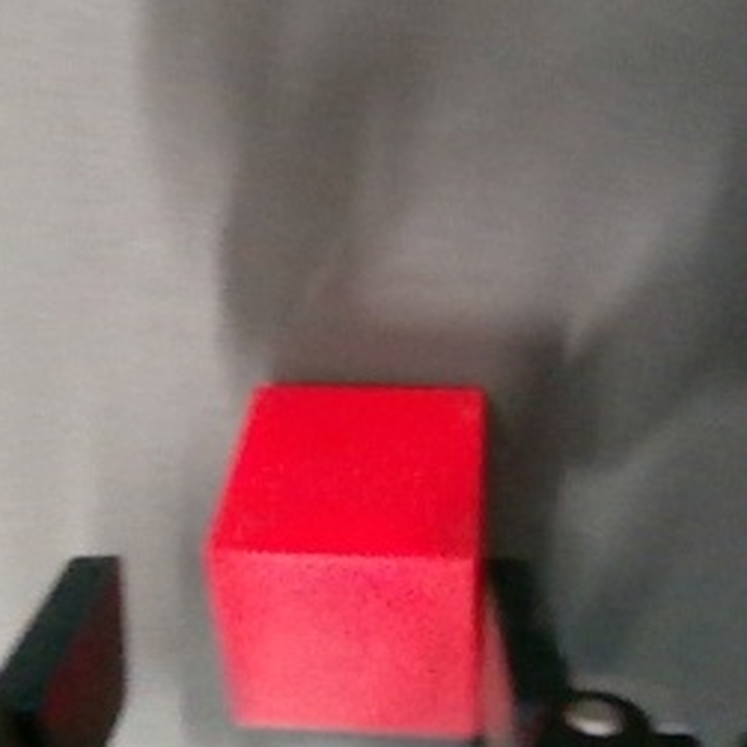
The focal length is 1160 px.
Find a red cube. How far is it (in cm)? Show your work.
Location: (346, 537)
Endpoints: (344, 729), (348, 387)
Size in pixels = √((348 − 344)² + (729 − 387)²) = 342 px
Actual size ≈ 4.5 cm
Depth = focal length × actual size ÷ size in pixels = 1160 × 4.5 ÷ 342 = 15.3 cm
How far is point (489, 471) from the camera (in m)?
0.173
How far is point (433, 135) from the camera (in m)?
0.149
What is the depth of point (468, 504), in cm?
14.3
